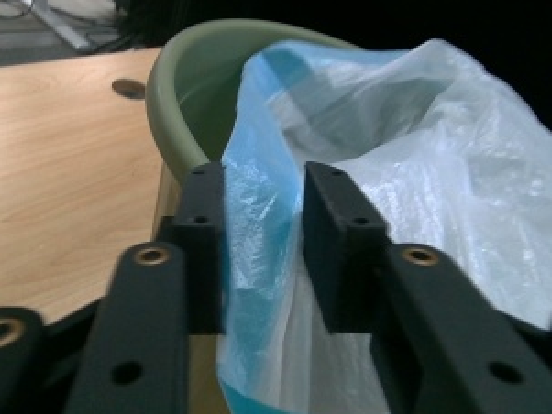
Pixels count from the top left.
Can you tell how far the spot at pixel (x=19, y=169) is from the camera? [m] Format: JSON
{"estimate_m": 0.332}

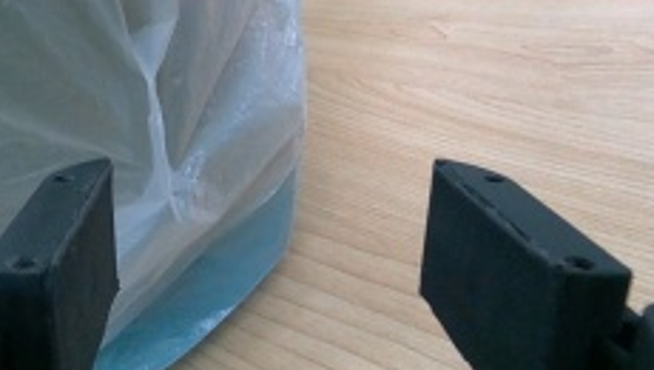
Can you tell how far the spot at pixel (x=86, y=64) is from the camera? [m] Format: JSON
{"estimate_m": 0.127}

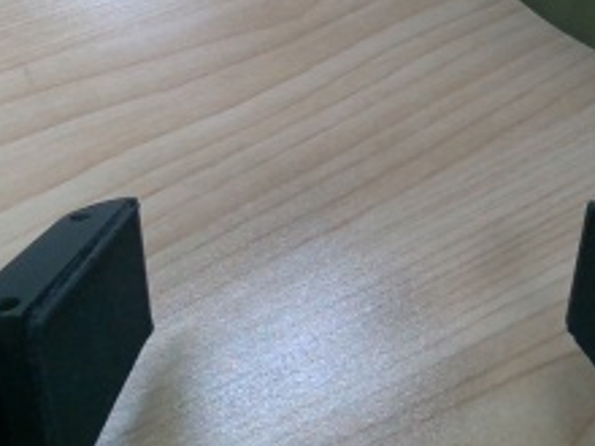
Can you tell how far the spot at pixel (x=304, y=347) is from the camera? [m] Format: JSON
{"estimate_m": 0.117}

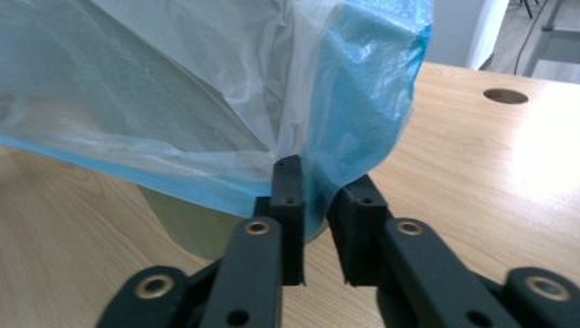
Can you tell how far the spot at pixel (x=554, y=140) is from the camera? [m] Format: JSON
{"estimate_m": 0.298}

